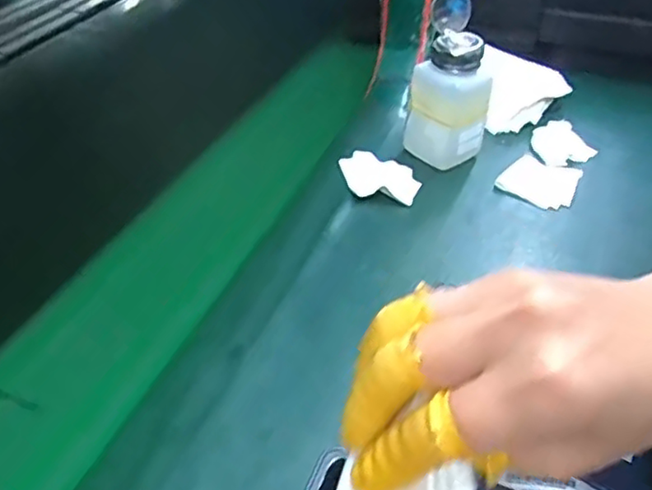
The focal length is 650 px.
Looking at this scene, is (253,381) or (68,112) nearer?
(253,381)

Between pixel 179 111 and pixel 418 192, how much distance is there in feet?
1.357

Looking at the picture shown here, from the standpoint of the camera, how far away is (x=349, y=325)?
1.346 ft

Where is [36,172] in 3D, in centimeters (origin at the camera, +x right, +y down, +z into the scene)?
(-34.8, -8.7, 78.1)

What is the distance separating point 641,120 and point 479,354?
49.5cm

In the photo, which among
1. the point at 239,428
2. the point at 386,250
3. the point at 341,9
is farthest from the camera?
the point at 341,9

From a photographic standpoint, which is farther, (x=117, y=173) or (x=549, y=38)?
(x=117, y=173)

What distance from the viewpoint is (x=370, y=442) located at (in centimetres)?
22.9

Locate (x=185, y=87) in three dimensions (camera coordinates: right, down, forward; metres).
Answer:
(-0.174, -0.195, 0.806)

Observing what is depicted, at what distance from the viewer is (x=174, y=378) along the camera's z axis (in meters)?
0.379

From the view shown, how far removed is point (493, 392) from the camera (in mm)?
199

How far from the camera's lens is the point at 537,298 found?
0.206 meters

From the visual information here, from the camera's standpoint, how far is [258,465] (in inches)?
13.30

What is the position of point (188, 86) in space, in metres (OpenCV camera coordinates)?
(-0.170, -0.197, 0.806)

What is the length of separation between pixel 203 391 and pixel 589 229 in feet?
1.025

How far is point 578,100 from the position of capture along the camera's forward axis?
2.070 feet

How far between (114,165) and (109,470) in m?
0.555

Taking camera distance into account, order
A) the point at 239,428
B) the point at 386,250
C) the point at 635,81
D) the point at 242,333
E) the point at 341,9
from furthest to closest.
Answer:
the point at 341,9 > the point at 635,81 > the point at 386,250 > the point at 242,333 > the point at 239,428

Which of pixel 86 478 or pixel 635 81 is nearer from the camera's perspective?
pixel 86 478

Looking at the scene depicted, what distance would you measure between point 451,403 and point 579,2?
0.585 m

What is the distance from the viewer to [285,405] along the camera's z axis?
36.5cm

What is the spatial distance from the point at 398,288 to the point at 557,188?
17.3 cm

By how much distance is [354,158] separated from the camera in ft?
1.786
